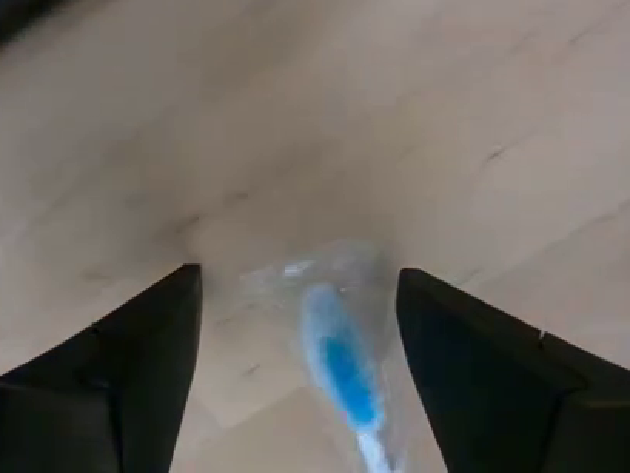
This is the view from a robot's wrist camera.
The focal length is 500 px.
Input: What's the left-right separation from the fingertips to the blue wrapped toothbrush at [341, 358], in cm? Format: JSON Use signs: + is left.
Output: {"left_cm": -1.1}
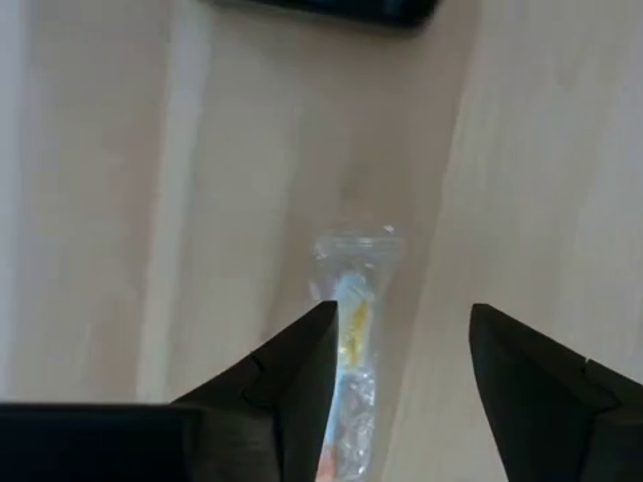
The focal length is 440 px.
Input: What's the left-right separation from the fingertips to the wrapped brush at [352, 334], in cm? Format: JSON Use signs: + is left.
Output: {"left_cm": 1.4}
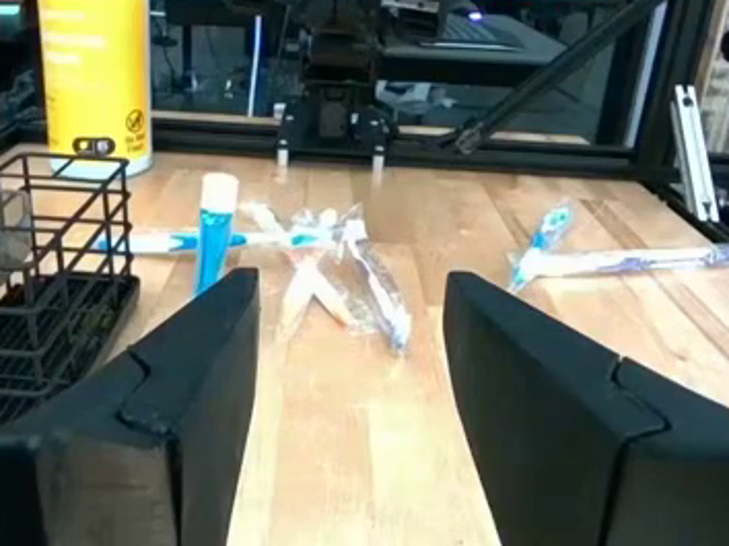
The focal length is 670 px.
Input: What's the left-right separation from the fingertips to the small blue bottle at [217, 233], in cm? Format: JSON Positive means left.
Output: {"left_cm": 5.8}
